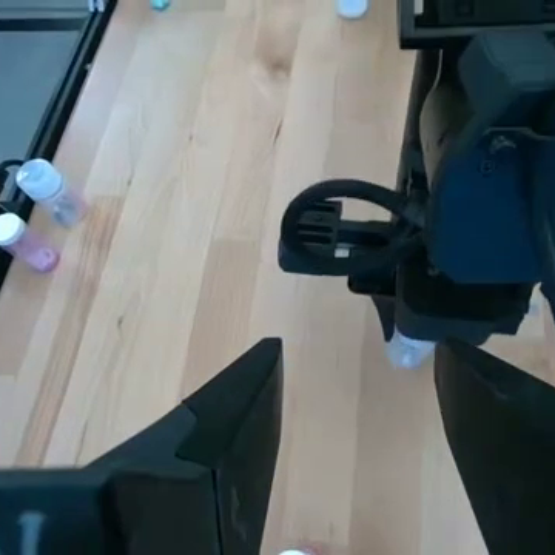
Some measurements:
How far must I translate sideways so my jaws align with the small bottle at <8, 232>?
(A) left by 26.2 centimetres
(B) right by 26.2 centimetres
A
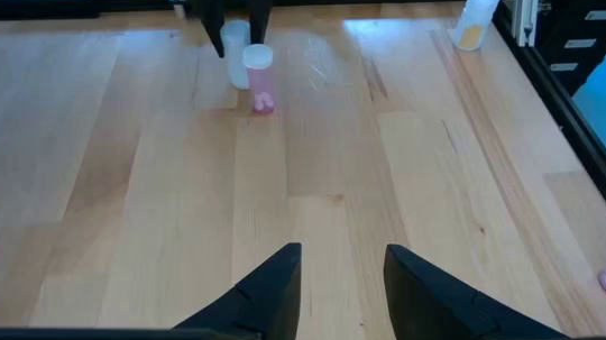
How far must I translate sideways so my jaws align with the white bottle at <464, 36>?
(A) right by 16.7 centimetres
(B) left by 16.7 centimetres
A
